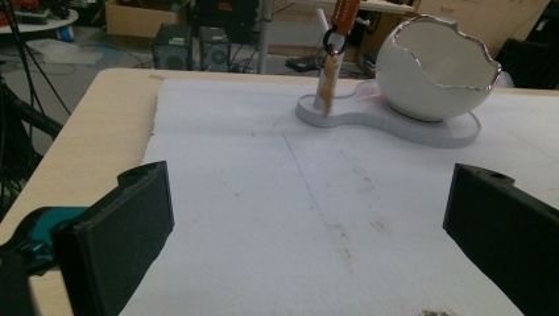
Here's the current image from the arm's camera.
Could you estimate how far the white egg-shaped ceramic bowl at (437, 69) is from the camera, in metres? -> The camera sees the white egg-shaped ceramic bowl at (437, 69) at a depth of 0.391 metres.
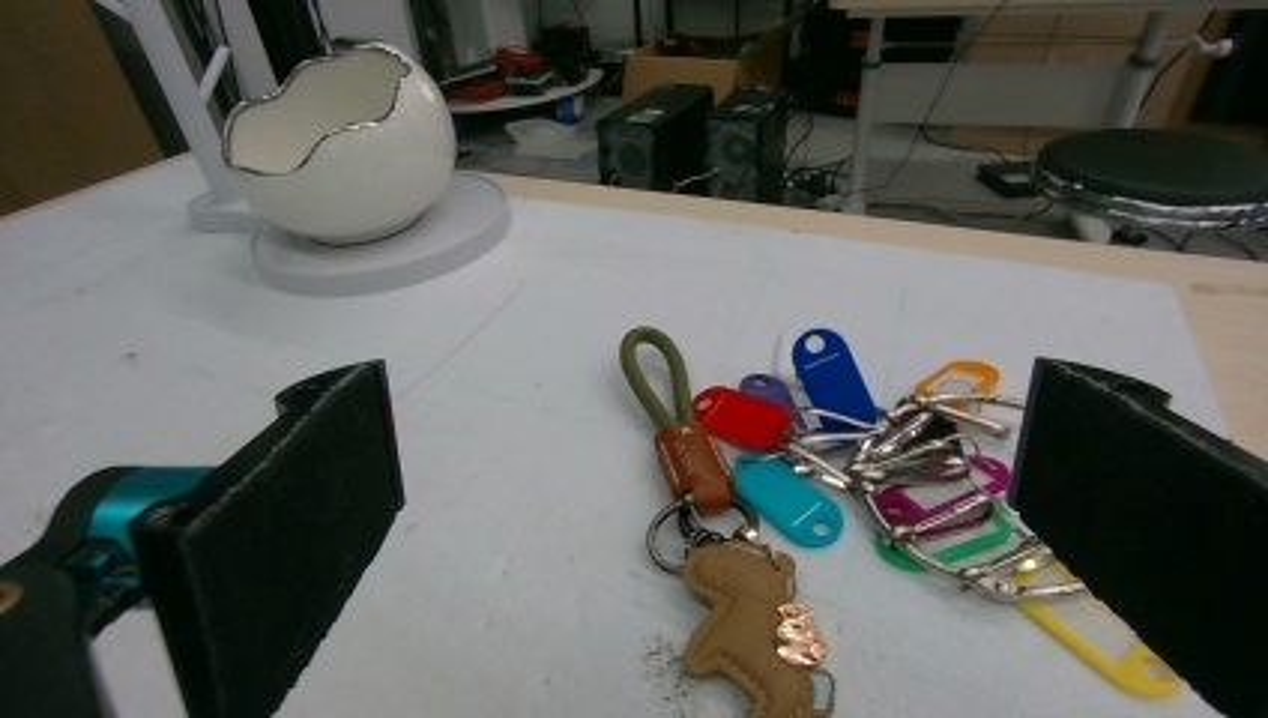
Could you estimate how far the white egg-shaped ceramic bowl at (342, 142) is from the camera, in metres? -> The camera sees the white egg-shaped ceramic bowl at (342, 142) at a depth of 0.345 metres.
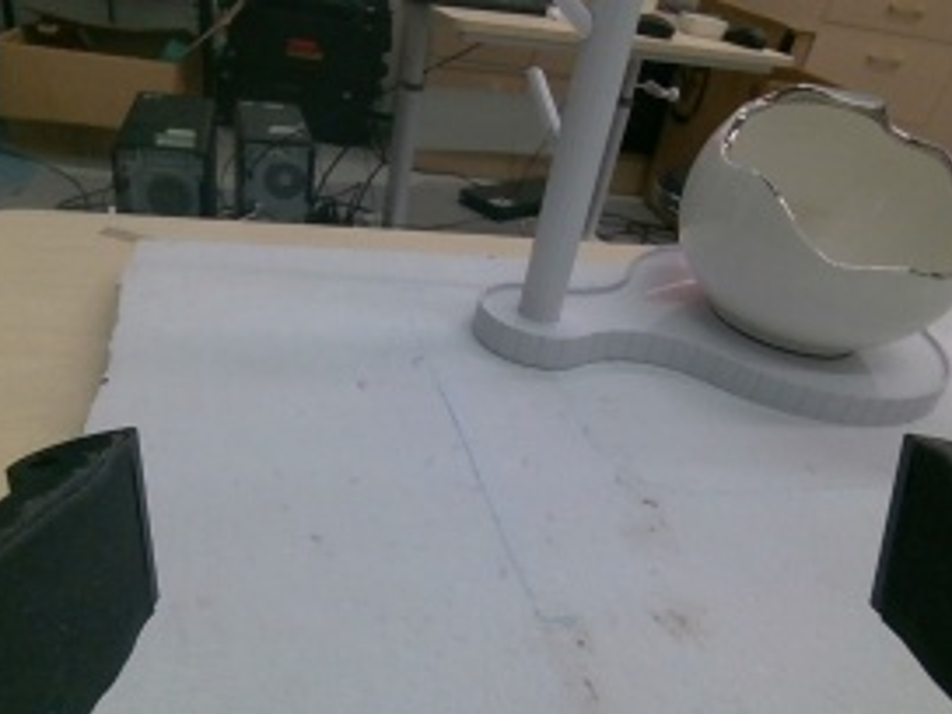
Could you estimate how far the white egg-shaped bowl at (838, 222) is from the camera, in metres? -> The camera sees the white egg-shaped bowl at (838, 222) at a depth of 0.403 metres.
